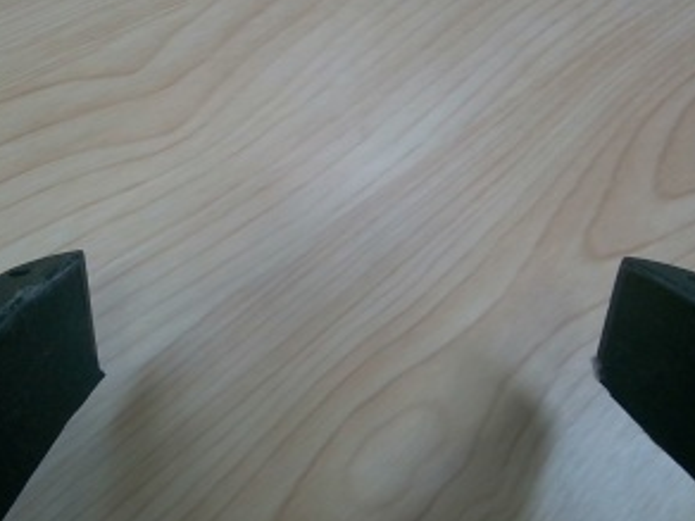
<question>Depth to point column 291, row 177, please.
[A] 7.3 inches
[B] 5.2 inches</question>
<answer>B</answer>
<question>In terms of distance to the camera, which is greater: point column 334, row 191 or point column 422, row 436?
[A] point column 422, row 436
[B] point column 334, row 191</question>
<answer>B</answer>
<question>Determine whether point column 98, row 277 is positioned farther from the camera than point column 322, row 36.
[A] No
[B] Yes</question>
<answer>A</answer>
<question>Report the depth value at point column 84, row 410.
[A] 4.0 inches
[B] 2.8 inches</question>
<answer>A</answer>
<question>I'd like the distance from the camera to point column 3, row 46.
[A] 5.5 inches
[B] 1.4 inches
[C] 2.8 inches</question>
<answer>A</answer>
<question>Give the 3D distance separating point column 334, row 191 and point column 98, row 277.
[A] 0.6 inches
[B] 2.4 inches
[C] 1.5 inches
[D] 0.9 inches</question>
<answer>B</answer>
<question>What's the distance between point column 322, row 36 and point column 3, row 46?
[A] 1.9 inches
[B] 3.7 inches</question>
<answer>B</answer>
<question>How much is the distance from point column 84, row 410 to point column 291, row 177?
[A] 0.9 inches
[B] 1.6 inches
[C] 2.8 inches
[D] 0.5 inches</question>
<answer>C</answer>
